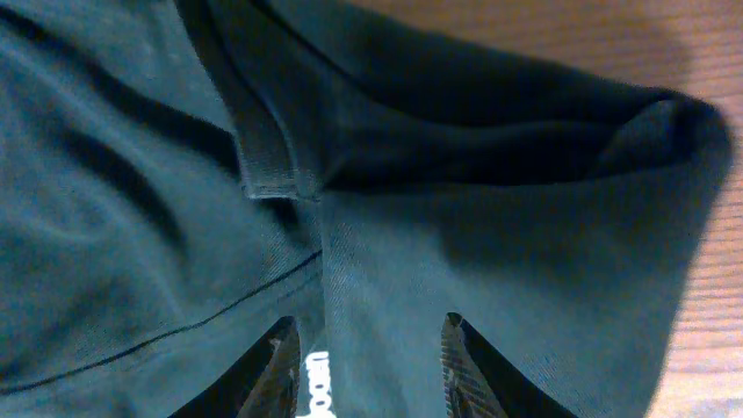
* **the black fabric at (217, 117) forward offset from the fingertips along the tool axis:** 55 mm
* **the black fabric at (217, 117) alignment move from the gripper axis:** 51 mm to the left, then 46 mm up
